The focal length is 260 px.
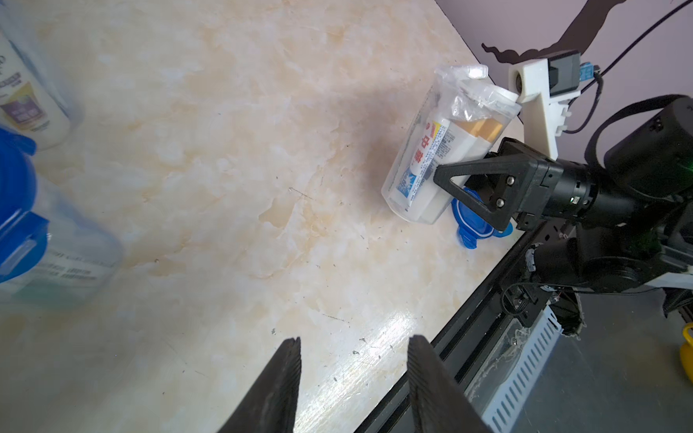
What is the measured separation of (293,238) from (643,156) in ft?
1.092

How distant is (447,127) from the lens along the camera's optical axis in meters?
0.229

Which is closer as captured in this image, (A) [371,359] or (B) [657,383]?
(A) [371,359]

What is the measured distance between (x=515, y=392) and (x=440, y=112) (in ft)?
1.118

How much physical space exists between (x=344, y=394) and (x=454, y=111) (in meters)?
0.275

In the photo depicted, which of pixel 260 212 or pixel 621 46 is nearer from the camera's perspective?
pixel 260 212

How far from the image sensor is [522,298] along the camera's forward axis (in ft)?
1.246

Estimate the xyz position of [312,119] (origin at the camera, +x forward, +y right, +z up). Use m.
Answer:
(0.362, -0.047, 0.128)

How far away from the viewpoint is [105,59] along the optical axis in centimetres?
28.4

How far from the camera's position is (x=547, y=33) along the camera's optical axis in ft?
1.752

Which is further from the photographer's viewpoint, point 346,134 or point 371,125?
point 371,125

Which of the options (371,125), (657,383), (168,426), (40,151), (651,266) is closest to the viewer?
(168,426)

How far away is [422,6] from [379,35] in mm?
192

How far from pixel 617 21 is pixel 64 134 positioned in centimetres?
82.9

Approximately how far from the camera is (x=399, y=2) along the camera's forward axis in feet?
1.771

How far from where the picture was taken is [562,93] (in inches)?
8.81

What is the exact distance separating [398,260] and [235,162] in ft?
0.752

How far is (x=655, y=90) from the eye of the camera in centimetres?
45.7

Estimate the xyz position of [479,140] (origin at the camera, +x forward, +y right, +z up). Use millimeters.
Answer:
(229, 118, 64)

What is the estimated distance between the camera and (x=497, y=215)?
0.242 metres

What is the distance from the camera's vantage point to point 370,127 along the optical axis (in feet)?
1.301

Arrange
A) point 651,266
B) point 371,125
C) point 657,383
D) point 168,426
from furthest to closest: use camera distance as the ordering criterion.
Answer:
point 657,383
point 371,125
point 651,266
point 168,426

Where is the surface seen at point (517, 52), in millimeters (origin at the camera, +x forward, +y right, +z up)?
(588, 397, 357)
